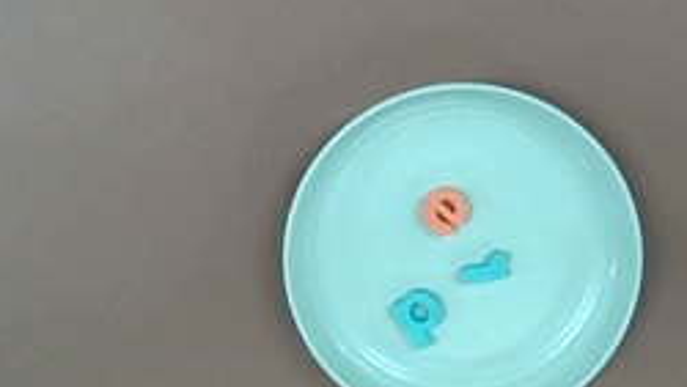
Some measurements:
What would you say the width of the round mint-green plastic plate is in cm? Answer in JSON.

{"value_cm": 20.0}

Give me the depth of the round mint-green plastic plate. I need it in cm. Answer in JSON.

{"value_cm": 61.3}

